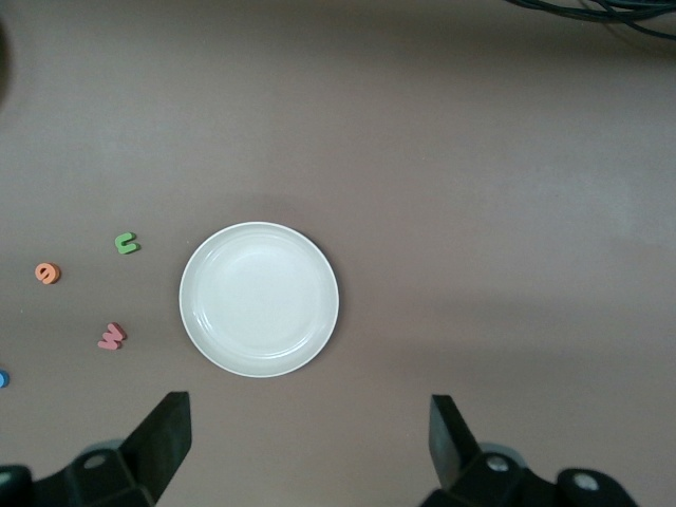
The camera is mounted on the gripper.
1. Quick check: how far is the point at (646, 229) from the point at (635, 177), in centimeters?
approx. 7.0 cm
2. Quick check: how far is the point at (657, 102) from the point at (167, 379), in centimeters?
approx. 73.1 cm
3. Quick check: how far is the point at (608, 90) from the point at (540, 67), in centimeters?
approx. 9.3 cm
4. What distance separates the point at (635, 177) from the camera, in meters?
approx. 0.523 m
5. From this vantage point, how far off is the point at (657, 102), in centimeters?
approx. 51.4 cm
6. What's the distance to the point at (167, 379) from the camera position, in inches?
approx. 21.5 in
